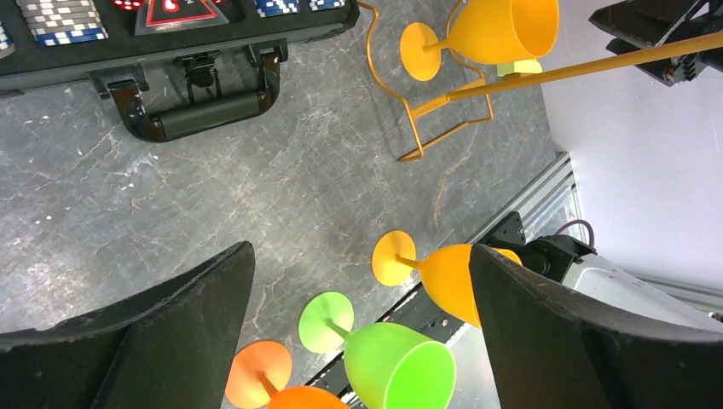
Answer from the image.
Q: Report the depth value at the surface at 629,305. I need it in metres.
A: Approx. 0.420 m
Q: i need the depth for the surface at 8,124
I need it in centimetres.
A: Approx. 26.9 cm
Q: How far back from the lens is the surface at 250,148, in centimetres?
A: Approx. 37.3 cm
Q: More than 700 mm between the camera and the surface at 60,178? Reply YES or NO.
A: NO
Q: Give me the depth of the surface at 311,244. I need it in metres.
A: Approx. 0.423 m
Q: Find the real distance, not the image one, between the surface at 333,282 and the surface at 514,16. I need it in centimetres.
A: Approx. 36.3 cm
